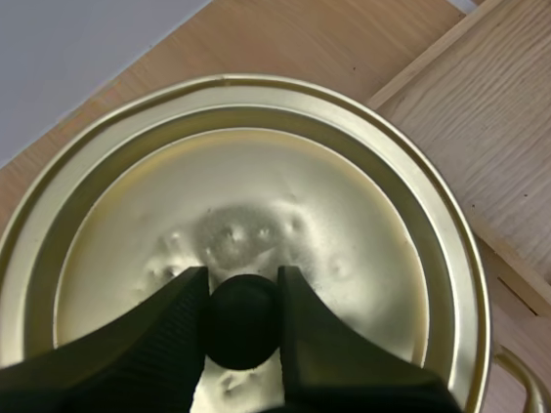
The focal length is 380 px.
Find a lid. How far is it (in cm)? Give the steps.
Position in the image: (234, 175)
Edge pixels: (16, 212), (477, 258)
Apparent span = √((477 − 16)² + (258 − 212)²) = 463 px
Physical span ≈ 16.4 cm
Distance from the camera = focal length × physical span / apparent span = 380 × 16.4 / 463 = 13.5 cm
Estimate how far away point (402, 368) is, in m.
0.064
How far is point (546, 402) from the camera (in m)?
0.209
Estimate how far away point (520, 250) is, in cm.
22.2
